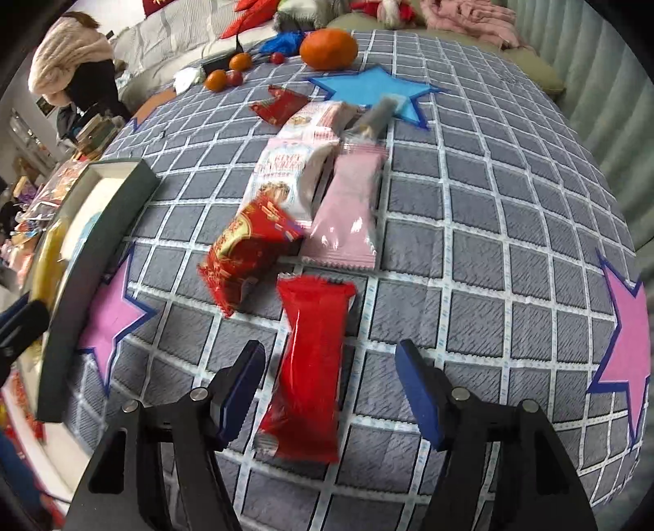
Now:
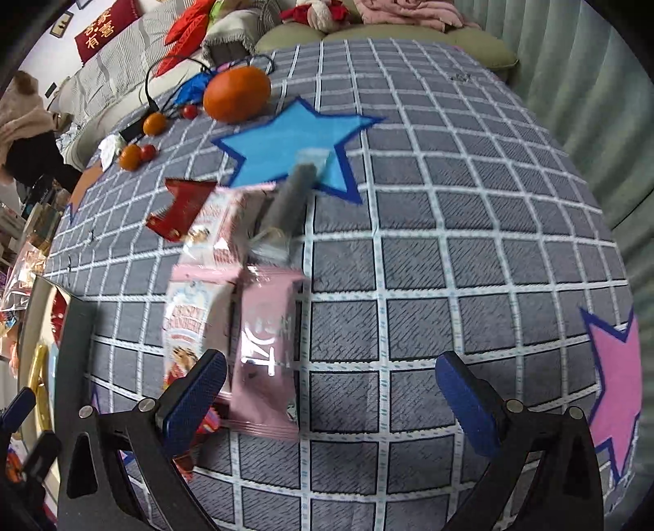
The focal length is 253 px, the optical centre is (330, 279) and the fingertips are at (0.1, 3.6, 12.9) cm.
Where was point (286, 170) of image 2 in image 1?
[370, 103]
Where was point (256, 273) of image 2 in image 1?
[350, 147]
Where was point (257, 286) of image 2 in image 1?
[350, 155]
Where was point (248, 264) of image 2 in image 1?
[342, 143]
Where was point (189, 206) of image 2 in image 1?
[289, 106]
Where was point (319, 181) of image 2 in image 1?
[398, 113]
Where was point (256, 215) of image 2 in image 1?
[350, 118]
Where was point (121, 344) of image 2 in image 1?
[185, 202]
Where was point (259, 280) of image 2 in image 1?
[353, 151]
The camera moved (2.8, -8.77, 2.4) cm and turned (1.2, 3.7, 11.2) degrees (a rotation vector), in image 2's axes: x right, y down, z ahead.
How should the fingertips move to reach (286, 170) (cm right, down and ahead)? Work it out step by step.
Same point in image 1: (370, 103)
Lens distortion: too large to triangulate
Estimated depth ≈ 18.4 cm
Right of the camera ≈ -3.5 cm
Down from the camera ≈ -8.5 cm
From the fingertips = (right, down, depth) − fingertips = (-3.5, -8.5, 18.4) − (0.1, 3.6, 12.9) = (-3.6, -12.1, 5.5) cm
If I closed now, would that point be between the fingertips? no
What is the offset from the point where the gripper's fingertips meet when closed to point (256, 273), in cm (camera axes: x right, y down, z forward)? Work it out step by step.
Same point in image 1: (350, 147)
Lens distortion: too large to triangulate
Estimated depth ≈ 14.2 cm
Right of the camera ≈ -4.3 cm
Down from the camera ≈ -0.3 cm
From the fingertips = (right, down, depth) − fingertips = (-4.3, -0.3, 14.2) − (0.1, 3.6, 12.9) = (-4.4, -3.9, 1.3) cm
If I closed now, would that point be between the fingertips? no
